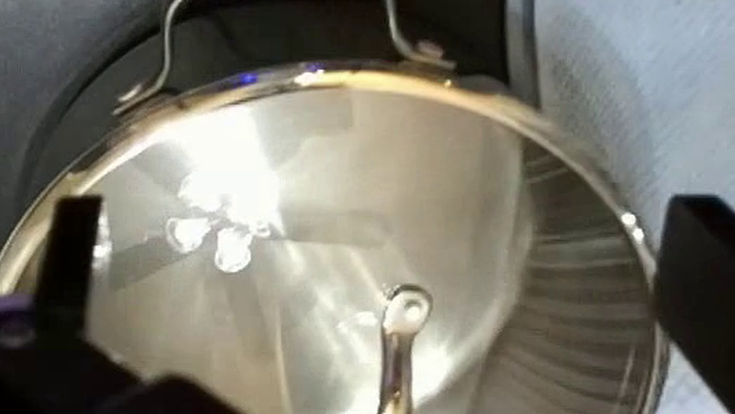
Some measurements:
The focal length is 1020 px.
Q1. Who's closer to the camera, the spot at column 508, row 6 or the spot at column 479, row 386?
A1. spot at column 508, row 6

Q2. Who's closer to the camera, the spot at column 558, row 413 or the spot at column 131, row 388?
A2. spot at column 131, row 388

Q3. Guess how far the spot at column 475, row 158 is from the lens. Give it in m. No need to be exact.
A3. 0.45

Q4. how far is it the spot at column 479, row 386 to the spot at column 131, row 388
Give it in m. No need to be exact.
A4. 0.42

